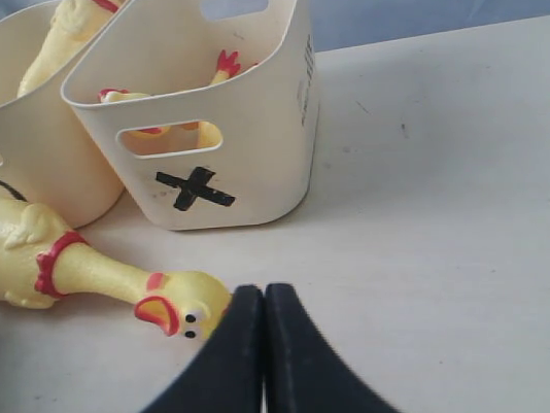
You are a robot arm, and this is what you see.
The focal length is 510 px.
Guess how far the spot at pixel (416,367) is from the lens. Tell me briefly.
About 307 mm from the camera.
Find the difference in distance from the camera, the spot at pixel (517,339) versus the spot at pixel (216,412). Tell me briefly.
By about 236 mm.
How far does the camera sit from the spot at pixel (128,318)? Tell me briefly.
Roughly 390 mm from the viewpoint.
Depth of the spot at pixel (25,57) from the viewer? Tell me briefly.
It's 586 mm away.
